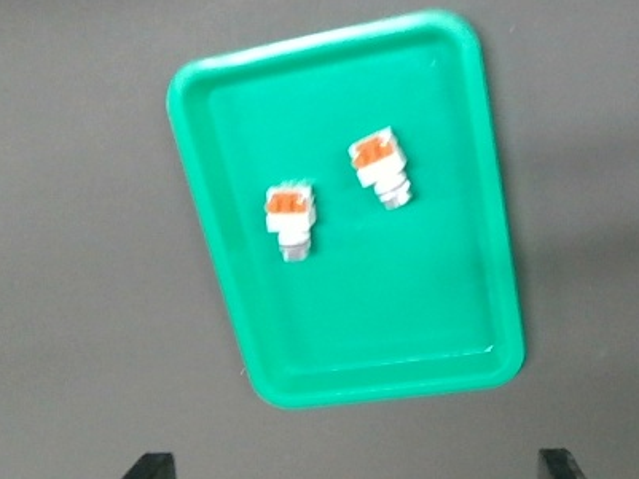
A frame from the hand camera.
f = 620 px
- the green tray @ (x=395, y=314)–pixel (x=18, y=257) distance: 386 millimetres
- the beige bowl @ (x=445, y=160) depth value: not visible
